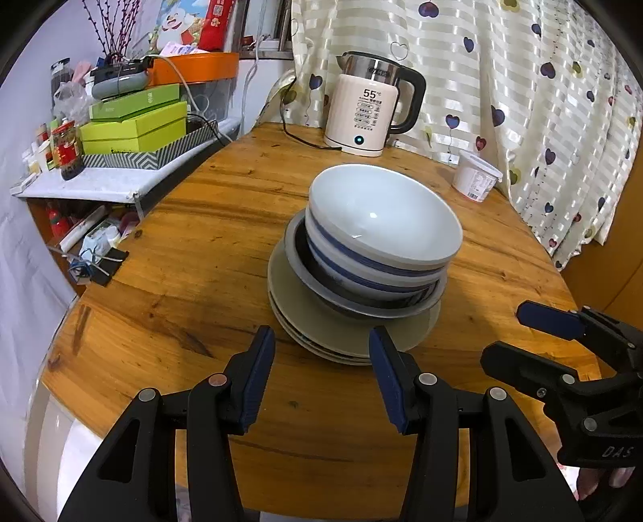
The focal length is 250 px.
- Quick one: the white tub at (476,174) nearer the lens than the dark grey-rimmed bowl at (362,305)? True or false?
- false
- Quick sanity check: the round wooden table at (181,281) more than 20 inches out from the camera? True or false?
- false
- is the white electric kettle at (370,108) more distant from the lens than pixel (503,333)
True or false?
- true
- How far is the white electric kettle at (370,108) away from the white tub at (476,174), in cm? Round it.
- 27 centimetres
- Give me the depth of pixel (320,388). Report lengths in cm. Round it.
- 17 centimetres
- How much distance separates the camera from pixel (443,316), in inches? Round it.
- 9 inches
